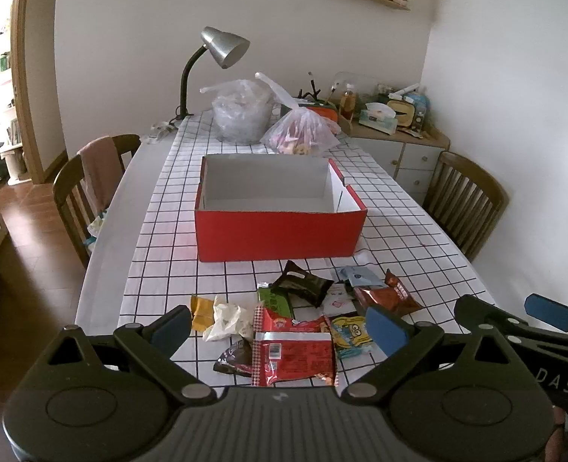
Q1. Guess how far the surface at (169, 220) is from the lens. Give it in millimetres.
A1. 550 mm

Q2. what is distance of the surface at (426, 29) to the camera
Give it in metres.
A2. 1.127 m

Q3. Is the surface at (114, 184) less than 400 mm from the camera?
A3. no

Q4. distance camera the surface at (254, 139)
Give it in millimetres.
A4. 910 mm

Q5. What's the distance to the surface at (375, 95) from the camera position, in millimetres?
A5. 1287 mm

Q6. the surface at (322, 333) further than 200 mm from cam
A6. yes

